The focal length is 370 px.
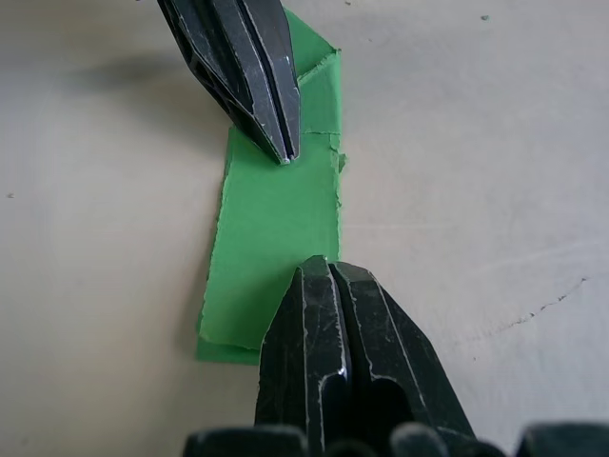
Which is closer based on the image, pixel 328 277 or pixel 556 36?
pixel 328 277

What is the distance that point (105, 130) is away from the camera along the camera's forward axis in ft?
0.428

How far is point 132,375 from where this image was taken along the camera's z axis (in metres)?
0.095

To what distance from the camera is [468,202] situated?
0.411 ft

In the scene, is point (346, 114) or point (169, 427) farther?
point (346, 114)

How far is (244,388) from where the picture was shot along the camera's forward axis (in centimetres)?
9.4

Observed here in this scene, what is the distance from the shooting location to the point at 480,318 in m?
0.107

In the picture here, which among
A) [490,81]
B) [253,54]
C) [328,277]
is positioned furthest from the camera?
[490,81]

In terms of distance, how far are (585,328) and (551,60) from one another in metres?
0.115

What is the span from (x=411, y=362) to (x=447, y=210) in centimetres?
7.3

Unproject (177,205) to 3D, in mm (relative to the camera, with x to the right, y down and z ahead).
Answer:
(-41, -7, 118)

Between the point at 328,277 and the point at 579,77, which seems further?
the point at 579,77

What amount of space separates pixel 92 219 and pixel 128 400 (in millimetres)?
55

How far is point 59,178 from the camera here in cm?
12.1

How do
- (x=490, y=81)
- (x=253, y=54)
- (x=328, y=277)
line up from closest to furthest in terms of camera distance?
1. (x=328, y=277)
2. (x=253, y=54)
3. (x=490, y=81)

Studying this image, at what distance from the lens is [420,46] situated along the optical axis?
159 mm

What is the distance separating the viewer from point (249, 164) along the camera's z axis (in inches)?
4.91

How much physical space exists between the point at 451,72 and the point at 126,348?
0.506ft

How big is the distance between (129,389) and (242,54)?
0.098 metres

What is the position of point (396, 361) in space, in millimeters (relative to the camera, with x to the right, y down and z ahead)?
(15, 22, 62)

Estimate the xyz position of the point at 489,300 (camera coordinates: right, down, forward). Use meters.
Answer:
(0.054, 0.022, 0.110)

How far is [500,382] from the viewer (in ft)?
0.327
